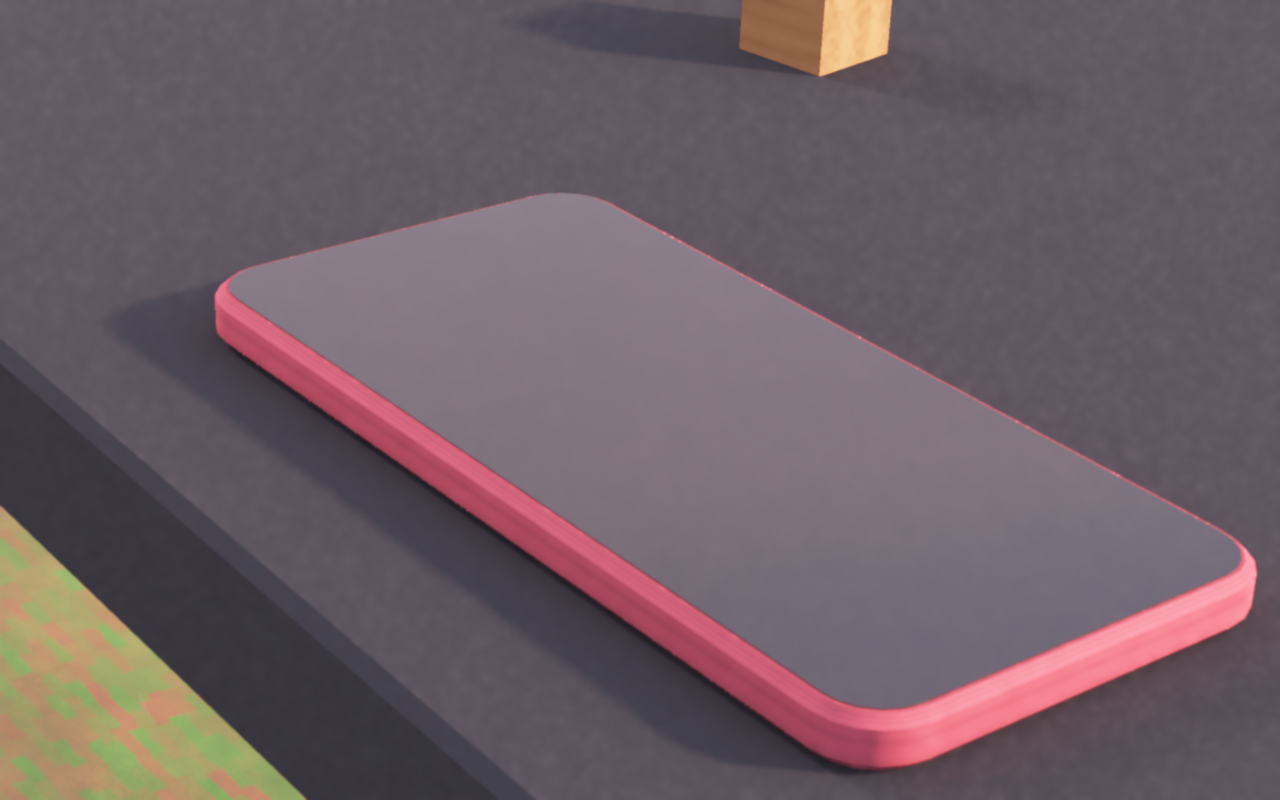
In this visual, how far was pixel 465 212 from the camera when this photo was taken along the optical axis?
479mm

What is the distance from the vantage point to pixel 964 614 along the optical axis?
350 mm

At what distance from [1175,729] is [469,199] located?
0.184m

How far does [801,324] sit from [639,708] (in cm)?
9.8

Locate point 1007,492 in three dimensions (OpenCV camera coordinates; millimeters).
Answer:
(49, 12, 379)

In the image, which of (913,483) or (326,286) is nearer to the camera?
(913,483)

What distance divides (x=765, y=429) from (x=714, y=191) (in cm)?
10.7

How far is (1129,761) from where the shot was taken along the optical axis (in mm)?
337

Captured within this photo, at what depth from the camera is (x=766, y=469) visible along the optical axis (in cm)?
38.2

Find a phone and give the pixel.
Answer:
(741, 474)

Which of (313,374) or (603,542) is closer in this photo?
(603,542)

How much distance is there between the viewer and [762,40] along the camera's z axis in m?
0.554

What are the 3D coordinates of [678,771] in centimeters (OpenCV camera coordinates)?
(0.5, 4.3, 33.1)

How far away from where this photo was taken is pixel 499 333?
417mm

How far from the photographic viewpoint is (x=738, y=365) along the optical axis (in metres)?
0.411

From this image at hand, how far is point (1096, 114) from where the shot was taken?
0.535m

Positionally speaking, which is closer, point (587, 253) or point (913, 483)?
point (913, 483)
